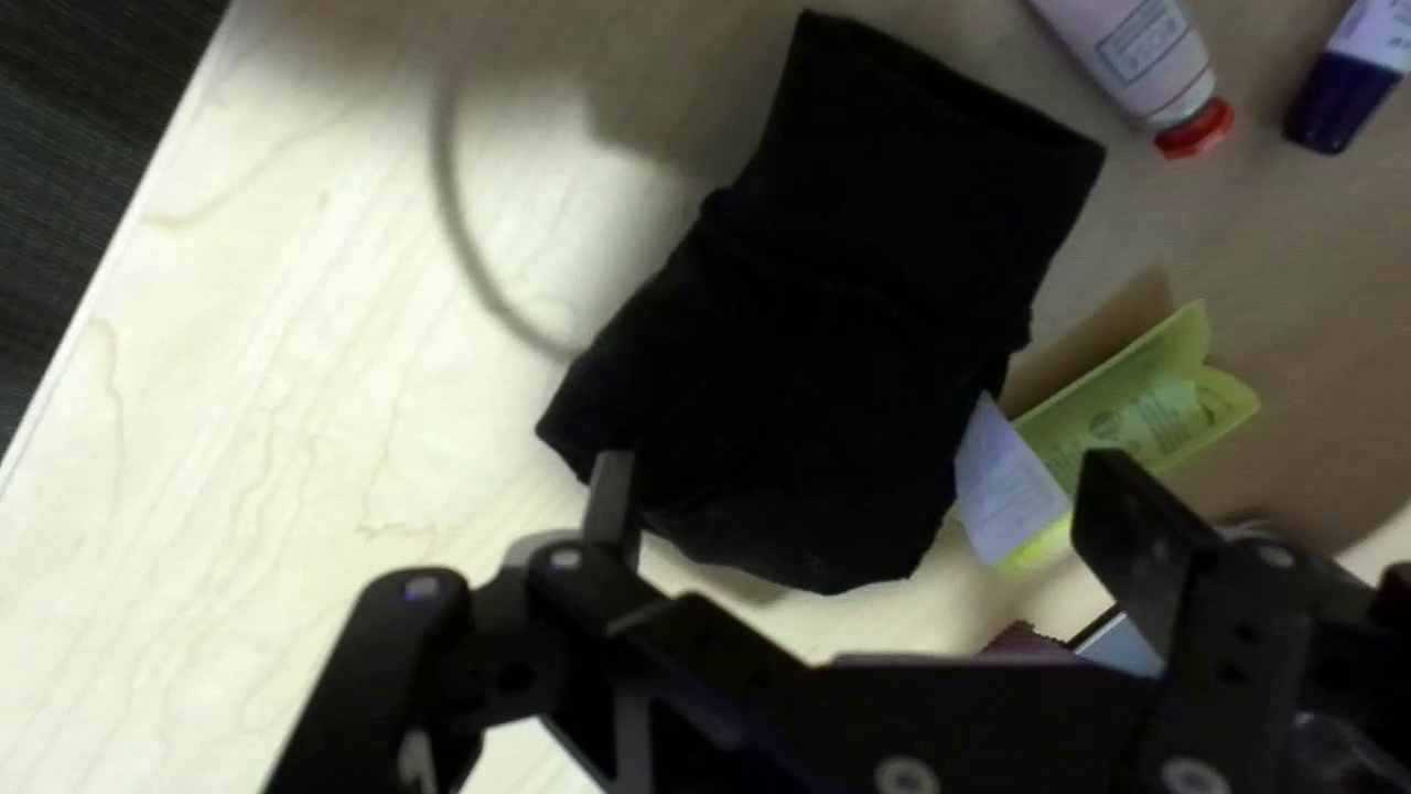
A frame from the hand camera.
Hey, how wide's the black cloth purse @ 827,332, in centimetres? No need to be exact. Something like 8 centimetres.
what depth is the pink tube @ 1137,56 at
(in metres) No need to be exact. Estimated at 0.18 metres.
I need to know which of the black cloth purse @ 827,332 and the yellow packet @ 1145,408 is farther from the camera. The yellow packet, I'd say.
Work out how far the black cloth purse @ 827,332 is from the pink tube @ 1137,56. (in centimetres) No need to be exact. Around 9 centimetres.
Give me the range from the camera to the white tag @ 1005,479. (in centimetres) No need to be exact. Maybe 18 centimetres.
